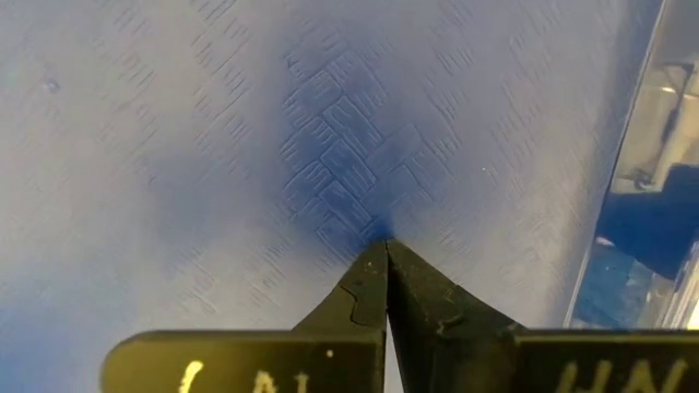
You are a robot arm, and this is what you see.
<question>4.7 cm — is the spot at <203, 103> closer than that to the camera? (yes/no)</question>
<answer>No</answer>
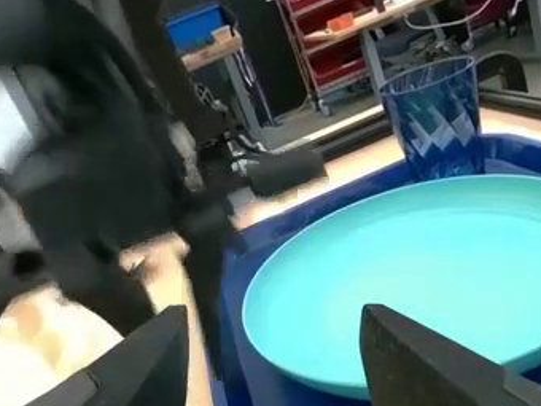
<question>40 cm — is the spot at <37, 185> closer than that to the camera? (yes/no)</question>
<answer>Yes</answer>
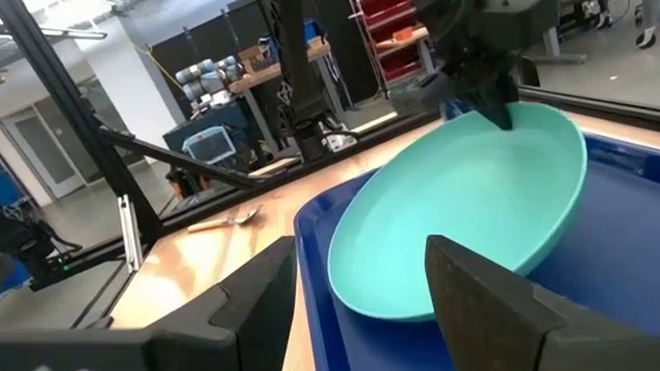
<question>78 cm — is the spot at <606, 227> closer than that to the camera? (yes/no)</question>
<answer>Yes</answer>
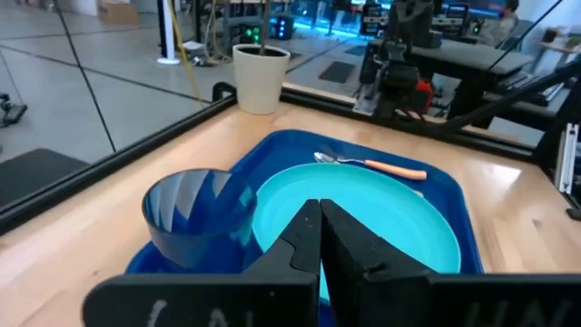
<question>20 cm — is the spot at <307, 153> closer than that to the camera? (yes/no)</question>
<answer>No</answer>
